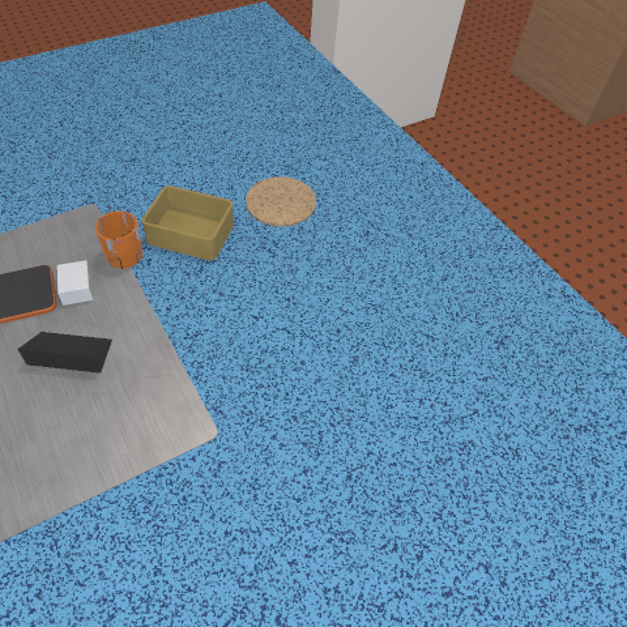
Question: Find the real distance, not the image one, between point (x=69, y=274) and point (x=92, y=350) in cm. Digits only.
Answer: 12

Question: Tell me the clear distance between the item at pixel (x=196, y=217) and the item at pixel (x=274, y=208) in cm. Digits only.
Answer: 3

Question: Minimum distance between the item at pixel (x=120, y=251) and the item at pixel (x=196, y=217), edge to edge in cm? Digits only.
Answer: 1

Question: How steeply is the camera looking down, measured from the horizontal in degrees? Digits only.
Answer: 52

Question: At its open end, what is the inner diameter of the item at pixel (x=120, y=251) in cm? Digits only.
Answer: 5

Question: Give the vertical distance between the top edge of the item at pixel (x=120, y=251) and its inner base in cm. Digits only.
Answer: 5

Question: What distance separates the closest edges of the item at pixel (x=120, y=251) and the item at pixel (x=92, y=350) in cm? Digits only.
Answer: 11

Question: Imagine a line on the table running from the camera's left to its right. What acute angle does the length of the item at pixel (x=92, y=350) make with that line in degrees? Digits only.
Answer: 4

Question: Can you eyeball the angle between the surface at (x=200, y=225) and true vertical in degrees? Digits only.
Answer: 90

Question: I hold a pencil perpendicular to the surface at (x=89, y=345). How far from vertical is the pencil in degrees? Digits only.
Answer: 35

